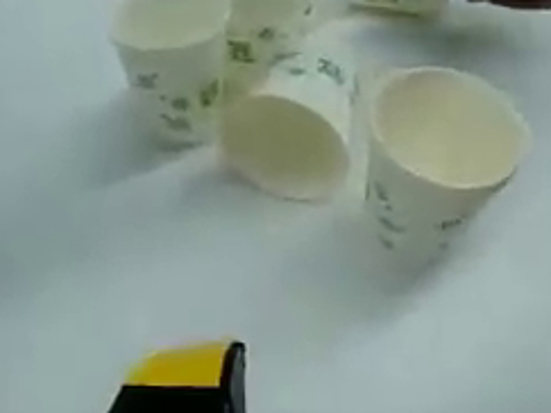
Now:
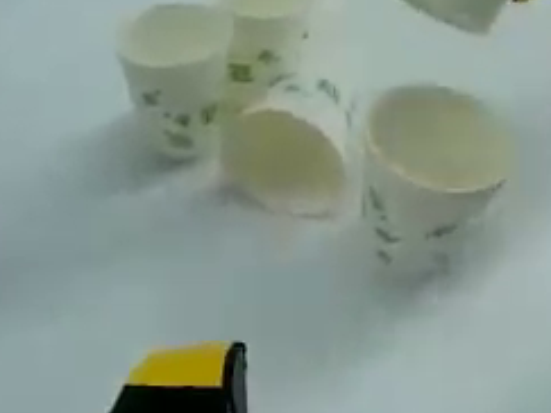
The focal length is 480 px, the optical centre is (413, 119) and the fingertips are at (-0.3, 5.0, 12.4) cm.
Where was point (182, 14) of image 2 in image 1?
out of view
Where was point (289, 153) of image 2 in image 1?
[290, 139]
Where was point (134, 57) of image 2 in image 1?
[129, 41]
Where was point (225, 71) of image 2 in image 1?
[224, 50]
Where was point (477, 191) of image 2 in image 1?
[483, 187]
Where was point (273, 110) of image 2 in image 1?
[274, 96]
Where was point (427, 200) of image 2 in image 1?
[433, 194]
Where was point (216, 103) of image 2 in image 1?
[216, 84]
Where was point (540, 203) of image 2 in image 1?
[545, 189]
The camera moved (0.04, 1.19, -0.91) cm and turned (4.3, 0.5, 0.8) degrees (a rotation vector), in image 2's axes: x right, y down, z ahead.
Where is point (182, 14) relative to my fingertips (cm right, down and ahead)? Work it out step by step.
In image 1: out of view, so can't triangulate
Depth by eye ≈ 26.5 cm
Right of the camera ≈ -14.1 cm
Down from the camera ≈ -6.4 cm
From the fingertips = (right, down, depth) - fingertips = (-14.1, -6.4, 26.5) - (-0.3, 5.0, 12.4) = (-13.8, -11.4, 14.1) cm
Between the fingers? no
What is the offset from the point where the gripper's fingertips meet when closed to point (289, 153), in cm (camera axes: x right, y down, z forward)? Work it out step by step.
In image 1: (290, 139)
Lens distortion: small
Corrected for the turn = (290, 139) rotated by (-4.3, -0.5, -0.8) degrees = (285, 177)
Parallax in y = 177 - 153 = 24 px
Pixels from centre = 177 - 119 = 58 px
Depth = (focal length · move down - pixels from centre · move ahead) / parallax = (480 · 1.19 - 58 · (-0.91)) / 24 = (571.2 - (-52.78)) / 24 = 623.98 / 24 = 26.0 cm
Right of the camera ≈ -6.9 cm
Down from the camera ≈ 1.9 cm
From the fingertips = (right, down, depth) - fingertips = (-6.9, 1.9, 26.0) - (-0.3, 5.0, 12.4) = (-6.6, -3.1, 13.6) cm
Between the fingers? no
